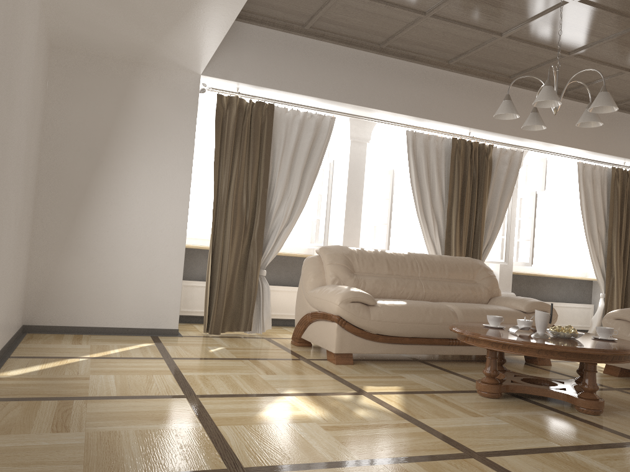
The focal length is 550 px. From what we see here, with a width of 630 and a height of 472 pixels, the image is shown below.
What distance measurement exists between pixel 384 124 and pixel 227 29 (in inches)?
104

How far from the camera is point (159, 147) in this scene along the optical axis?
15.5 feet

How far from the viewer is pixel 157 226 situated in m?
4.72

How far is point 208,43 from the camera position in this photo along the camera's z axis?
4.11 metres

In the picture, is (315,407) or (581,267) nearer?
(315,407)

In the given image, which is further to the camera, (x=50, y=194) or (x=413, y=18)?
(x=413, y=18)

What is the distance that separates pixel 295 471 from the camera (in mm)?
1951

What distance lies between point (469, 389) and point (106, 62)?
3.80 metres

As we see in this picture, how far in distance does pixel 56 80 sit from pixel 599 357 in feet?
14.3

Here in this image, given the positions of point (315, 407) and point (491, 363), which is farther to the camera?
point (491, 363)

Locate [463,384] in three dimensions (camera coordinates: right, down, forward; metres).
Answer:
(0.99, 0.99, 3.67)

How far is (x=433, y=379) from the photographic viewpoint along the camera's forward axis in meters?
3.78

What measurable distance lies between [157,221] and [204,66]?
1372mm

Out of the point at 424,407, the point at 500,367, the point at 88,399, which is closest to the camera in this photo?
the point at 88,399

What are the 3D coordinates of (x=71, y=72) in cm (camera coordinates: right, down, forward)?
(-198, -133, 448)

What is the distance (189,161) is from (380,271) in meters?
1.93

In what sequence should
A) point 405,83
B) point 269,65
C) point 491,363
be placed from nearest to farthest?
point 491,363 < point 269,65 < point 405,83

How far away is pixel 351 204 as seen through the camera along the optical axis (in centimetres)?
599

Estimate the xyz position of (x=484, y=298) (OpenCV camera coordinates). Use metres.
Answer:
(1.57, 0.58, 5.12)

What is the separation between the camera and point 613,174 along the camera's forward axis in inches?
269

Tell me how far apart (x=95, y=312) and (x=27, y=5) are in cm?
241

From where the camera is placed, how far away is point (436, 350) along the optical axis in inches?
171

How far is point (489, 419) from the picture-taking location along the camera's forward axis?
285 cm
